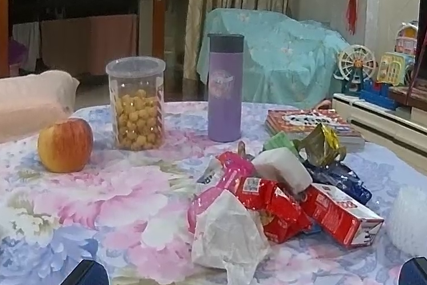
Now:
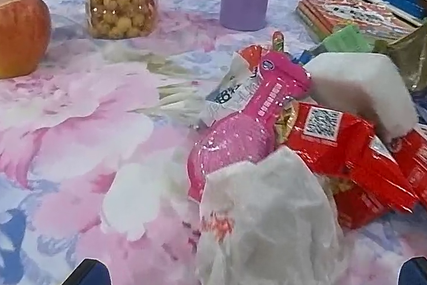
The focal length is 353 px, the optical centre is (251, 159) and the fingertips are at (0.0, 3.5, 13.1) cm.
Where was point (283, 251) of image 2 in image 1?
[229, 235]
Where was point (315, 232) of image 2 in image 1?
[245, 230]
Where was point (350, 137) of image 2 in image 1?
[265, 189]
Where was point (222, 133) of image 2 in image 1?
[205, 198]
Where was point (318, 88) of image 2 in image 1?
[257, 170]
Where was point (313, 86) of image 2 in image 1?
[254, 169]
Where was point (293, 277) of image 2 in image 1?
[237, 252]
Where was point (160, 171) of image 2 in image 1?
[173, 221]
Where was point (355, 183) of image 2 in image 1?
[273, 215]
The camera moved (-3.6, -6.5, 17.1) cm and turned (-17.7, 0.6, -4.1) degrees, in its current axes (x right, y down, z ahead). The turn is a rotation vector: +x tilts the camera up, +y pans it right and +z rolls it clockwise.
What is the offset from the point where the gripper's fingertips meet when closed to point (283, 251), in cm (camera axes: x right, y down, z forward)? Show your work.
In image 1: (229, 235)
Lens distortion: small
Corrected for the turn = (229, 235) rotated by (17.7, -0.6, 4.1) degrees = (224, 123)
Shift in y = 123 − 251 = -128 px
Pixels from centre = 123 − 159 = -36 px
Depth = (focal length × move down − pixels from centre × move ahead) ÷ shift = (353 × (-6.5) − (-36) × 17.1) ÷ (-128) = (-2294.5 − (-615.6)) ÷ (-128) = -1678.9 ÷ (-128) = 13.1 cm
Right of the camera = (x − centre x) × depth ÷ focal length = (283 − 251) × 13.1 ÷ 353 = 1.2 cm
Down from the camera = (y − centre y) × depth ÷ focal length = (251 − 159) × 13.1 ÷ 353 = 3.4 cm
From the fingertips = (right, down, depth) − fingertips = (1.2, 3.4, 13.1) − (0.0, 3.5, 13.1) = (1.2, -0.1, 0.0) cm
Between the fingers? yes
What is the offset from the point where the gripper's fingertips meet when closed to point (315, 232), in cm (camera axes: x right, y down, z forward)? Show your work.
In image 1: (245, 230)
Lens distortion: small
Corrected for the turn = (245, 230) rotated by (17.7, -0.6, 4.1) degrees = (240, 119)
Shift in y = 119 − 232 = -113 px
Pixels from centre = 119 − 159 = -40 px
Depth = (focal length × move down − pixels from centre × move ahead) ÷ shift = (353 × (-6.5) − (-40) × 17.1) ÷ (-113) = (-2294.5 − (-684)) ÷ (-113) = -1610.5 ÷ (-113) = 14.3 cm
Right of the camera = (x − centre x) × depth ÷ focal length = (315 − 251) × 14.3 ÷ 353 = 2.6 cm
Down from the camera = (y − centre y) × depth ÷ focal length = (232 − 159) × 14.3 ÷ 353 = 3.0 cm
From the fingertips = (right, down, depth) − fingertips = (2.6, 3.0, 14.3) − (0.0, 3.5, 13.1) = (2.6, -0.5, 1.2) cm
Between the fingers? maybe
